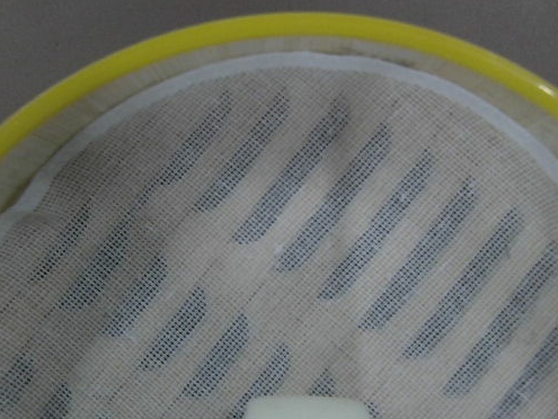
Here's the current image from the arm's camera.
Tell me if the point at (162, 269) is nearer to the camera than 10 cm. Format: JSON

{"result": false}

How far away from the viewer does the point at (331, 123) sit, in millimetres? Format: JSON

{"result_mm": 177}

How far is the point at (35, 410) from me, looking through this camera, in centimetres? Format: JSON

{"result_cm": 16.2}

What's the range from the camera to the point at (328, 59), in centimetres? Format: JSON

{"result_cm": 17.5}

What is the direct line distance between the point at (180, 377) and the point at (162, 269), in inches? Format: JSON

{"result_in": 1.4}

